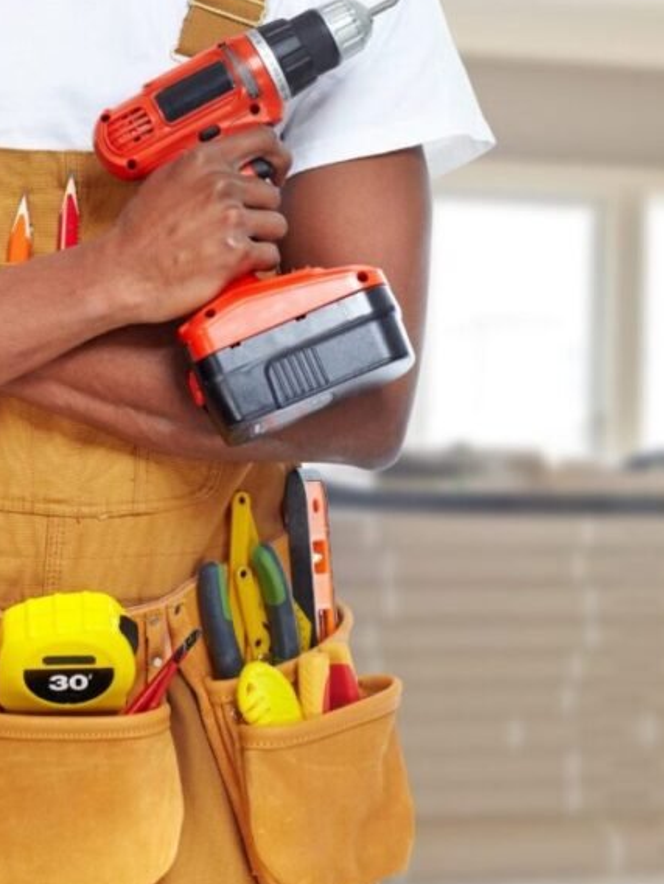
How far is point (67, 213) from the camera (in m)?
0.927
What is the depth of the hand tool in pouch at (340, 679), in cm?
96.8
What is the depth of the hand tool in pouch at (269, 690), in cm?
92.4
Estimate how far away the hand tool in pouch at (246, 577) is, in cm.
98.5
